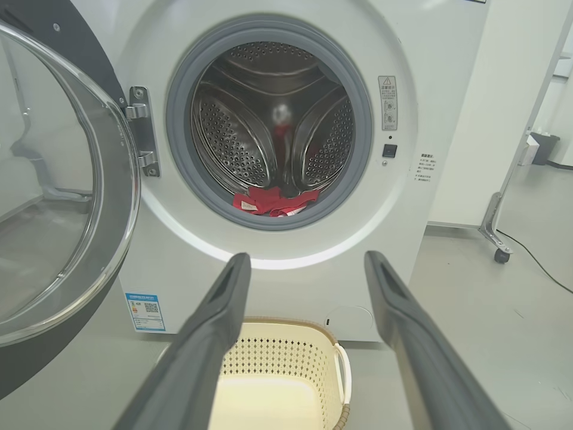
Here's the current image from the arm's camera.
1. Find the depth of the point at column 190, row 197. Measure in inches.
Around 19.3 inches.
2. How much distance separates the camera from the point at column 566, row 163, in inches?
Around 93.1 inches.
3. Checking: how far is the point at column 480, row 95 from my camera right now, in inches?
Estimated at 35.0 inches.
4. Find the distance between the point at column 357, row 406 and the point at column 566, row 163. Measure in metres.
Best guess: 3.072 metres.
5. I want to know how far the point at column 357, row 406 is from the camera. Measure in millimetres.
The depth is 506 millimetres.
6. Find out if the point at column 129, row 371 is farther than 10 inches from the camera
yes
